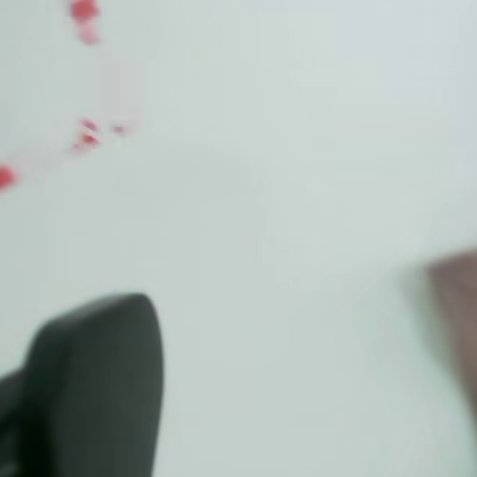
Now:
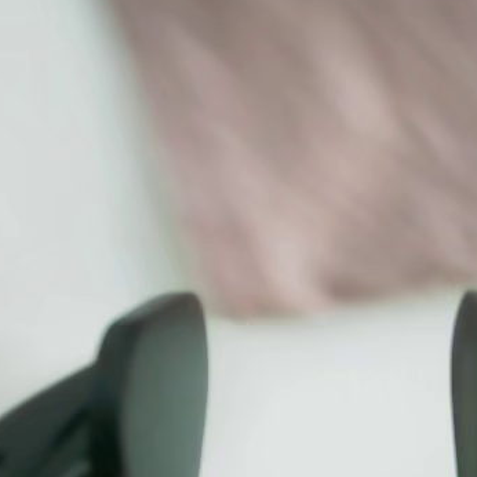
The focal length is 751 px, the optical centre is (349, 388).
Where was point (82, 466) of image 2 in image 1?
on the gripper
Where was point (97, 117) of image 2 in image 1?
out of view
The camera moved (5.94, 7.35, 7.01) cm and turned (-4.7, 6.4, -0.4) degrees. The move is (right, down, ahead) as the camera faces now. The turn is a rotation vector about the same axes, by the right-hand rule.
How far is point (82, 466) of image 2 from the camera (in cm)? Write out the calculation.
Match in image 1: it moves with the camera, so can't triangulate
Depth by eye ≈ 8.2 cm
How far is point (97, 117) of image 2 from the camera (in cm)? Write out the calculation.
Match in image 1: out of view, so can't triangulate
Depth by eye ≈ 16.7 cm
